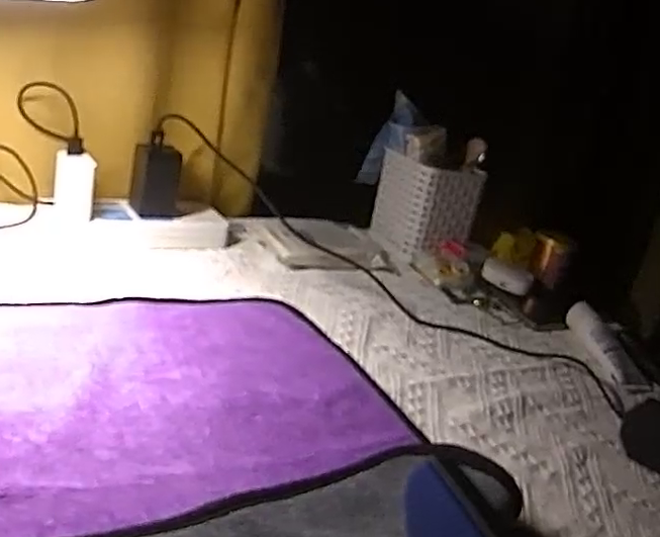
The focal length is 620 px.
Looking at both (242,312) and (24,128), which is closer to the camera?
(242,312)

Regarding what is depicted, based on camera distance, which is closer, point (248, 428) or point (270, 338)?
point (248, 428)

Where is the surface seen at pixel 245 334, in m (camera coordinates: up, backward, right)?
(-0.050, -0.465, -0.064)

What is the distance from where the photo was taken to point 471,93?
826 millimetres

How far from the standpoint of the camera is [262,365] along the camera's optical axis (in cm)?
43.1

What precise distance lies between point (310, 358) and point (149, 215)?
23.7 centimetres

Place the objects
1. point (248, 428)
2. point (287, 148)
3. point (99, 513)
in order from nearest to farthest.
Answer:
point (99, 513), point (248, 428), point (287, 148)

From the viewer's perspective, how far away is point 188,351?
0.42 meters

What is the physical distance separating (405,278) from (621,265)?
73.6cm

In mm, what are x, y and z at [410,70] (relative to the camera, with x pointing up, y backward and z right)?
(245, -755, 112)

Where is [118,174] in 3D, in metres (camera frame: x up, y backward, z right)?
(0.098, -0.601, -0.213)

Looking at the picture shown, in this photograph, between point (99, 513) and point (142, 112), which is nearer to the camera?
point (99, 513)

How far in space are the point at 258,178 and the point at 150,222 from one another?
17.7cm

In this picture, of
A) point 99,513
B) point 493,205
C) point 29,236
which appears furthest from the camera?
point 493,205

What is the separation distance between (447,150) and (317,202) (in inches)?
6.96

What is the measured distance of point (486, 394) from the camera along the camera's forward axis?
0.49 meters

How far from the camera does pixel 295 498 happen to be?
0.31 meters

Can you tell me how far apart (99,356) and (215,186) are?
32.9 cm

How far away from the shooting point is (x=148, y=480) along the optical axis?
0.964 ft

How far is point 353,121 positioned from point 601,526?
0.53 m

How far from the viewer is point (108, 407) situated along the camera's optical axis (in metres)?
0.34

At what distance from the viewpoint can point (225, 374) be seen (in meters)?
0.41

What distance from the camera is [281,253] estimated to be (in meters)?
0.62
